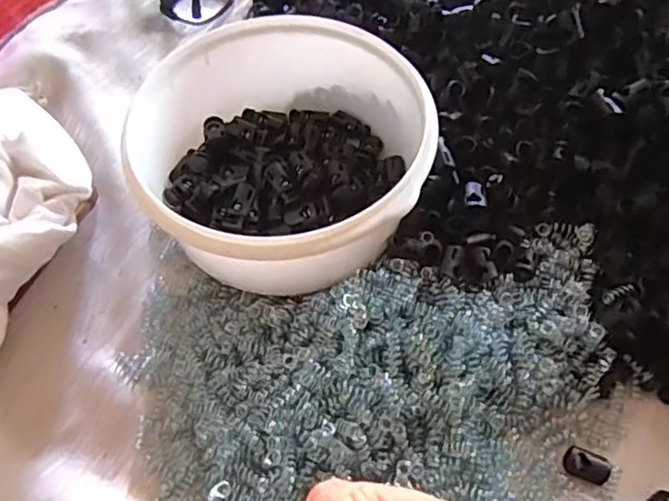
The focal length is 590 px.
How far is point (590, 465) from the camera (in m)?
0.290
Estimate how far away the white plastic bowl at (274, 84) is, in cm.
34.7
